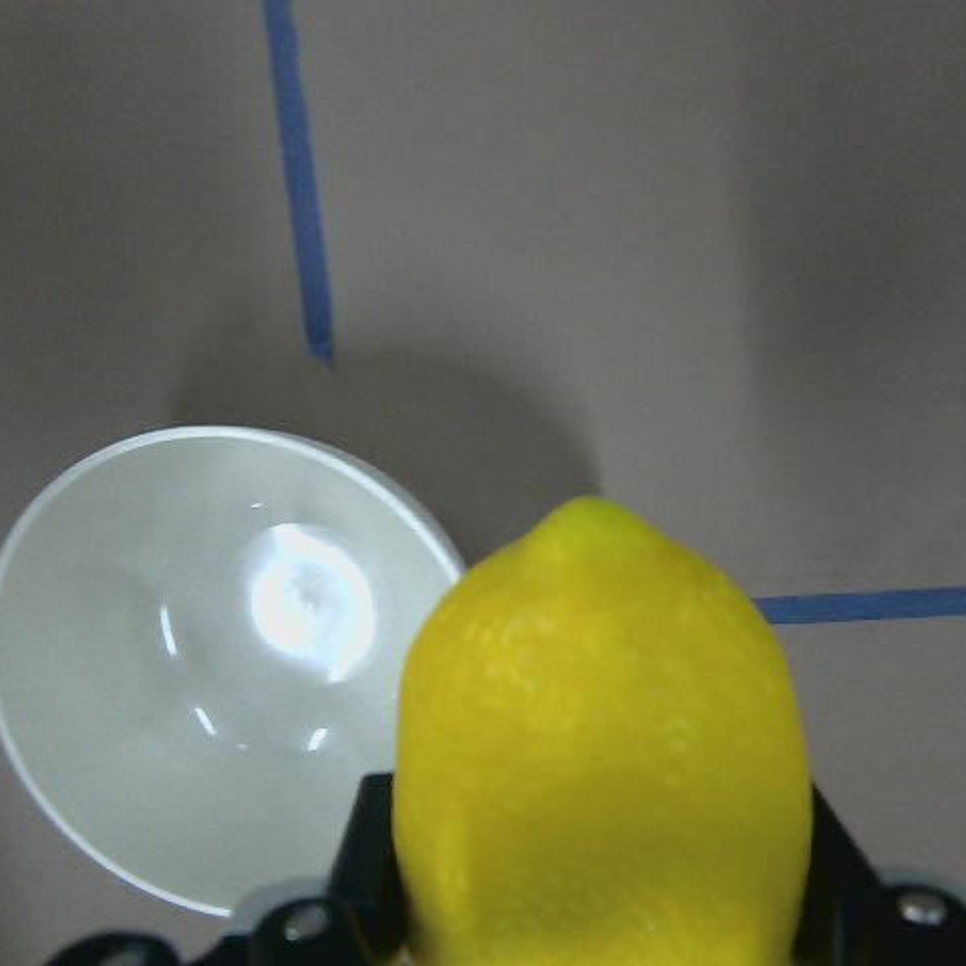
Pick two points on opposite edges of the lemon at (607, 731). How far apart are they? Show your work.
Real span ≈ 6.0 cm
Edge pixels: (399, 731), (799, 731)
Span in pixels = 799 - 399 = 400 px
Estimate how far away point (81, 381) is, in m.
0.33
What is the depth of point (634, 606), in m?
0.14
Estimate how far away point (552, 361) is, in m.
0.31
